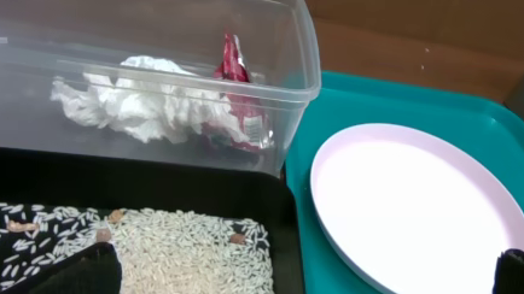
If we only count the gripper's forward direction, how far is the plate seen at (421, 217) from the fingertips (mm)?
184

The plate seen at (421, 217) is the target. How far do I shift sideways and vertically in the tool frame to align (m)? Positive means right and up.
0.092, -0.135

